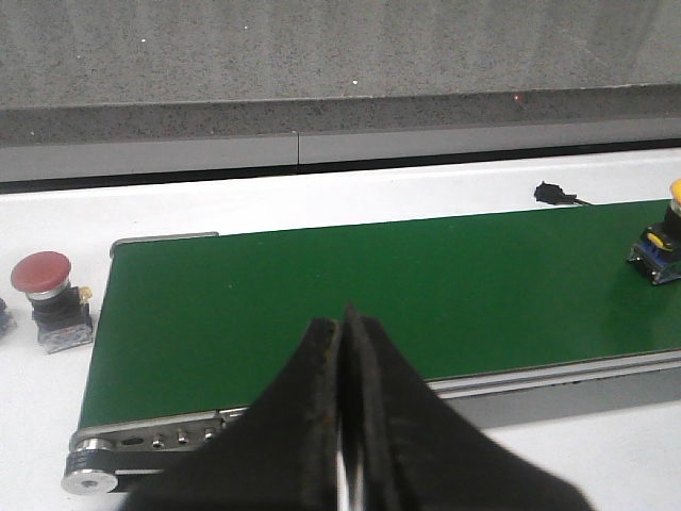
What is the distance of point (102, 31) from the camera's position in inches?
24.76

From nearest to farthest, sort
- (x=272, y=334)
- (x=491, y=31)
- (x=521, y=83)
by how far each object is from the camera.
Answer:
(x=272, y=334) → (x=521, y=83) → (x=491, y=31)

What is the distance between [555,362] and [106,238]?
1.329 ft

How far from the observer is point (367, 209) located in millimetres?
554

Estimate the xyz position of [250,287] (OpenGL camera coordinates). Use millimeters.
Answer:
(-65, -40, -374)

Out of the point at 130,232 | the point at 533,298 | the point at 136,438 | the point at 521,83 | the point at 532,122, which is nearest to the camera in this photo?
the point at 136,438

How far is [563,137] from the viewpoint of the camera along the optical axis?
64.1 cm

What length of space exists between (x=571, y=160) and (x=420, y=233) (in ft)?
1.05

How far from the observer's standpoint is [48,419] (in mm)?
366

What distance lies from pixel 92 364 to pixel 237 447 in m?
0.30

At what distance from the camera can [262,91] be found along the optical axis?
1.767ft

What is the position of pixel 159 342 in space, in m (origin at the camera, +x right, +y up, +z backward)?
(-0.117, -0.071, -0.337)

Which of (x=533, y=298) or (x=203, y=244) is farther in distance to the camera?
(x=203, y=244)

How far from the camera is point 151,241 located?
403mm

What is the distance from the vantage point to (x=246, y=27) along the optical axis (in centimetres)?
66.1

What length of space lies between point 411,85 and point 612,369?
1.130 feet

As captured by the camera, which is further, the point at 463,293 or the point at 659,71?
the point at 659,71

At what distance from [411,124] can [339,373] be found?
1.636ft

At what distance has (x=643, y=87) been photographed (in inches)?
23.57

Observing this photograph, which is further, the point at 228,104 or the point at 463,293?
the point at 228,104

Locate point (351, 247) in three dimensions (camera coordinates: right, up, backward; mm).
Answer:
(8, -12, -409)

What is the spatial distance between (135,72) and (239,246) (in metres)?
0.27

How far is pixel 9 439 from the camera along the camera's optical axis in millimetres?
354
